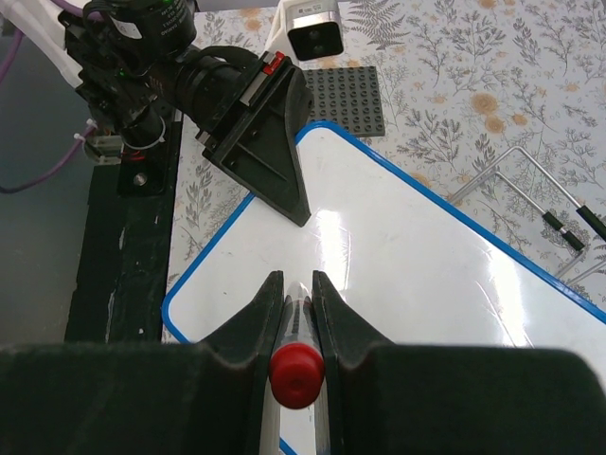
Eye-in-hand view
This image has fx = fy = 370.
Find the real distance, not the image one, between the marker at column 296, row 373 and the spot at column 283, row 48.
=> around 11.4 in
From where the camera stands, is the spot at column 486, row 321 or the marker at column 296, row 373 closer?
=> the marker at column 296, row 373
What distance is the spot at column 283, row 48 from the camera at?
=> around 11.8 in
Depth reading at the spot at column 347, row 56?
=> around 23.9 in
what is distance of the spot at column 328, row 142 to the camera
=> around 10.7 in
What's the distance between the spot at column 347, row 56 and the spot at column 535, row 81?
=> around 11.6 in
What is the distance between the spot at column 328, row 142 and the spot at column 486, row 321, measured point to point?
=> around 6.3 in
